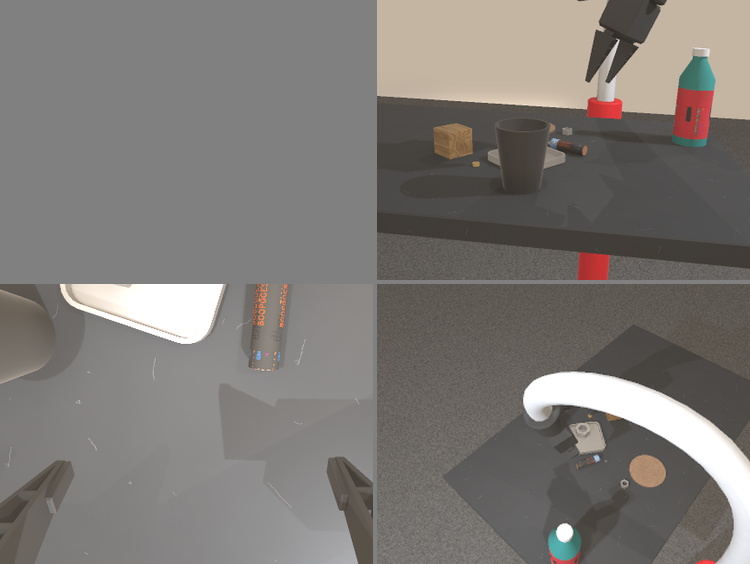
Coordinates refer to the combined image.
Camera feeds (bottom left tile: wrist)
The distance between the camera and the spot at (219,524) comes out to 27.5 cm.
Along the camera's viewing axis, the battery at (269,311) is 21.9 cm out.
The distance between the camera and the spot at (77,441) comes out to 28.6 cm.
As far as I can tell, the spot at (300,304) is 23.1 cm from the camera.
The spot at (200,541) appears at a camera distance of 28.1 cm.
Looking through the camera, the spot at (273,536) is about 26.7 cm away.
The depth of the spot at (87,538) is 30.2 cm.
